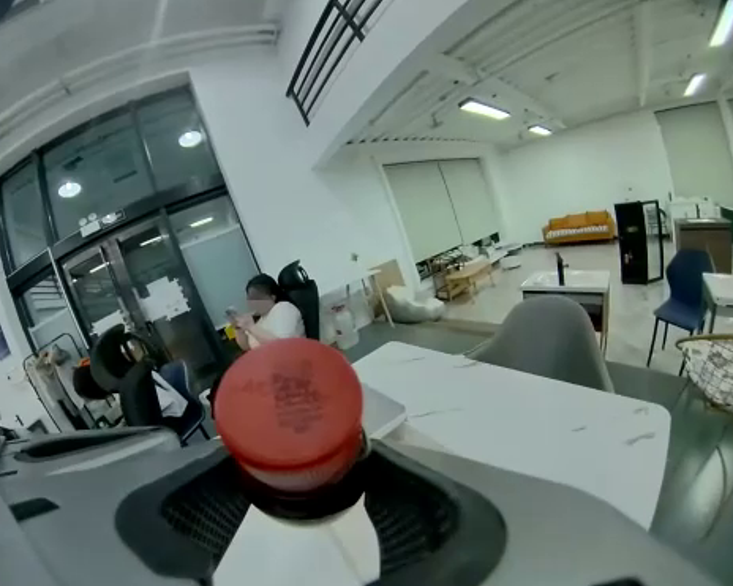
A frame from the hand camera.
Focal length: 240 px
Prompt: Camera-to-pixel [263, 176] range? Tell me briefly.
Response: 2.73 m or so.

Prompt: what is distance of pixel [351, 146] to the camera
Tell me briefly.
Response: Maybe 3.41 m.

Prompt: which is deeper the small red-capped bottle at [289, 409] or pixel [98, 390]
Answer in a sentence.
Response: I think pixel [98, 390].

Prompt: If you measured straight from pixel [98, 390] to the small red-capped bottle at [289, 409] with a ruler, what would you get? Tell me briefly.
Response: Straight line: 0.66 m.

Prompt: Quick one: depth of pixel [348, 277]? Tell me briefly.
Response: 2.85 m from the camera.

